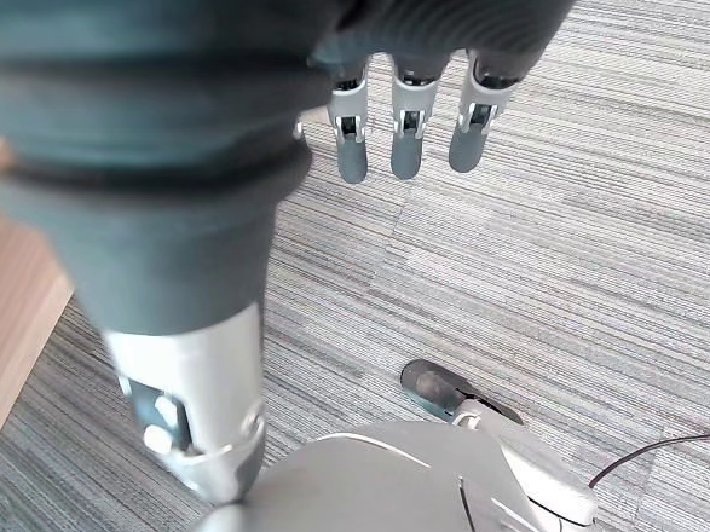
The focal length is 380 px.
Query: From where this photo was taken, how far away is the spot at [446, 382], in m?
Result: approximately 0.555 m
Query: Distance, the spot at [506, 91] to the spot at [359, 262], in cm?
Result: approximately 55.1 cm
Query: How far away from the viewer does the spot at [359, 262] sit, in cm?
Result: approximately 68.2 cm
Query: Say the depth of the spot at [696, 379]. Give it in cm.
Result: approximately 55.3 cm
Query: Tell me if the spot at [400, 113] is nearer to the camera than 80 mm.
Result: no
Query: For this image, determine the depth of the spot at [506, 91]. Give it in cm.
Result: approximately 13.5 cm
